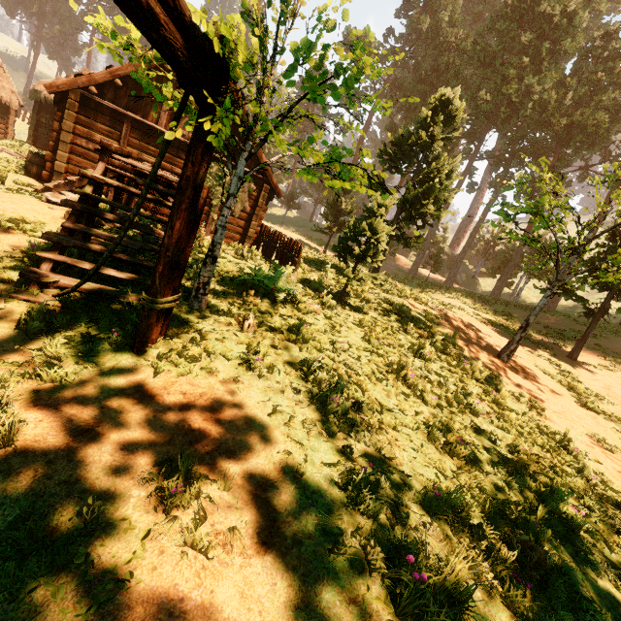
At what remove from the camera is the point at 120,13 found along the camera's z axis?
58031mm

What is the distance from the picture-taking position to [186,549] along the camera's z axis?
209cm

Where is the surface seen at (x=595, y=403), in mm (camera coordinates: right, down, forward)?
(9982, 3248, 10883)

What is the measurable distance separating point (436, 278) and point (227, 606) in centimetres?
4151

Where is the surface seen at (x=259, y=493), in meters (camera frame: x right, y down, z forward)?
(-0.44, 1.57, 2.67)

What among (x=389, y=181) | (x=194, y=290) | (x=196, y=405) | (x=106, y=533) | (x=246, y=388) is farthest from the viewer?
(x=389, y=181)

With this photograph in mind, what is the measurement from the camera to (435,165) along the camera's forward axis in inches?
535

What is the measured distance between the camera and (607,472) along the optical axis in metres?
6.85

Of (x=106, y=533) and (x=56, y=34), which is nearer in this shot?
(x=106, y=533)

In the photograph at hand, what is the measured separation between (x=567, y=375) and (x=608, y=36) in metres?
31.9

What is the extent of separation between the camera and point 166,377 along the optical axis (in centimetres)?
369

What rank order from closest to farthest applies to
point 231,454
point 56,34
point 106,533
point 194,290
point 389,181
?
point 106,533
point 231,454
point 194,290
point 56,34
point 389,181

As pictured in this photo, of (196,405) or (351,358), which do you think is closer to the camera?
(196,405)

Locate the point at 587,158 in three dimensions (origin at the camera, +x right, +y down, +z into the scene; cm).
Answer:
(2762, -1514, 3095)

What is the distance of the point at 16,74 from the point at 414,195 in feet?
365

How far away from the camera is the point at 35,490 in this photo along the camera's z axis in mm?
2141

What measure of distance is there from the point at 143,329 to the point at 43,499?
6.68 feet

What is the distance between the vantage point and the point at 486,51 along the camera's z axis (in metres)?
28.2

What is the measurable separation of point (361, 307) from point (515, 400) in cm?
503

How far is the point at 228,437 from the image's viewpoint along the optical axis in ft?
10.3

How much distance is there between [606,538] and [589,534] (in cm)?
29

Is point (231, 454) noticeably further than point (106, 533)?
Yes

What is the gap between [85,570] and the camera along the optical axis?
1.83m
